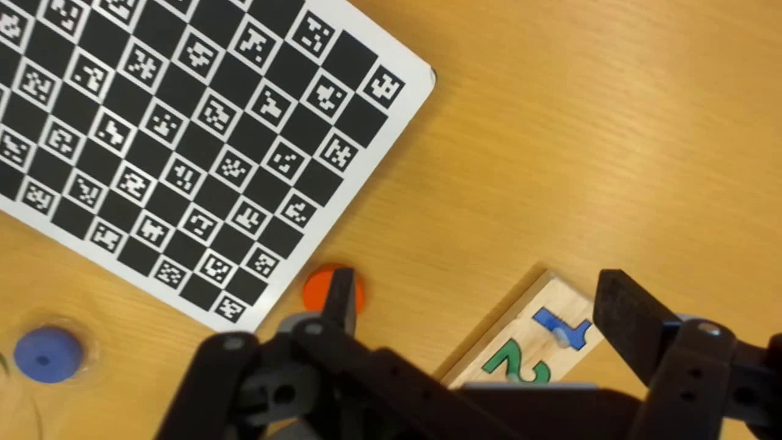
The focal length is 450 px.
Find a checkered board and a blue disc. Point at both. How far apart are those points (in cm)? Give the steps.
Checkered board: at (208, 115), depth ≈ 22.5 cm
Blue disc: at (47, 352), depth ≈ 28.0 cm
Offset across the image ≈ 18.2 cm
Depth offset = 28.0 - 22.5 = 5.5 cm
Straight-line distance = sqrt(offset across the image^2 + depth offset^2) = sqrt(18.2^2 + 5.5^2) = 19.0 cm
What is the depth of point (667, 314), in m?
0.126
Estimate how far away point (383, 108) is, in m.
0.219
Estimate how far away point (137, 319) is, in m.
0.284
